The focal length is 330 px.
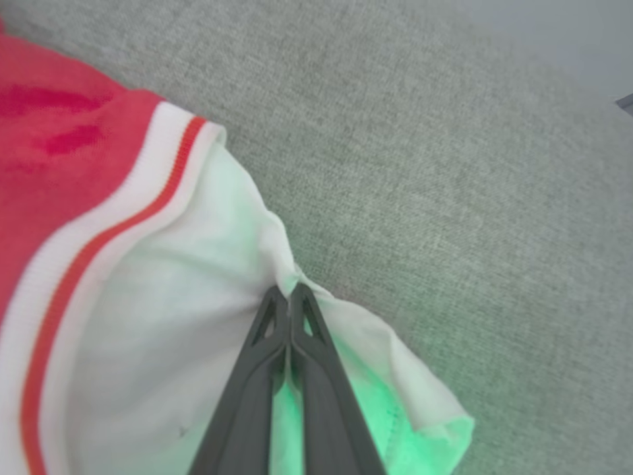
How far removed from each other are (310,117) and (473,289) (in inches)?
3.45

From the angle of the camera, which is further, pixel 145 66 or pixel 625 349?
pixel 625 349

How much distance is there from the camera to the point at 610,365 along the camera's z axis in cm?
14.8

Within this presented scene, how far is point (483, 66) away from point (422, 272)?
9.3cm

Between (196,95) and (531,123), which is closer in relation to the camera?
(196,95)

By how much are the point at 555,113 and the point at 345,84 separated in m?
0.100

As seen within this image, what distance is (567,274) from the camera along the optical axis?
0.144 meters

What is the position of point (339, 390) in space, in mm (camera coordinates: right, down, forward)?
(4, 30, 65)

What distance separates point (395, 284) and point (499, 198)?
5.8 centimetres

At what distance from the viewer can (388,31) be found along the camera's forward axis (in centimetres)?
13.1

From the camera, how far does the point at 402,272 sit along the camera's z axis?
0.120 meters

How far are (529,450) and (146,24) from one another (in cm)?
20.8

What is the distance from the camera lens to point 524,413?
0.130 m

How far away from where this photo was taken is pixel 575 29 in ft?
0.859

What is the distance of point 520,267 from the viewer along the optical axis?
137 millimetres

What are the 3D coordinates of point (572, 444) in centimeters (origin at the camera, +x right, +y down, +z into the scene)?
(10.2, 8.3, 13.7)

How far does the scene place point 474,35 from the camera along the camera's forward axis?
0.472ft

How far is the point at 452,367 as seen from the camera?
12.2 cm

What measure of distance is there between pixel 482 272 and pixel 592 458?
0.308ft

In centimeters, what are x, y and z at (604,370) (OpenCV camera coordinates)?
(12.2, 5.6, 14.7)
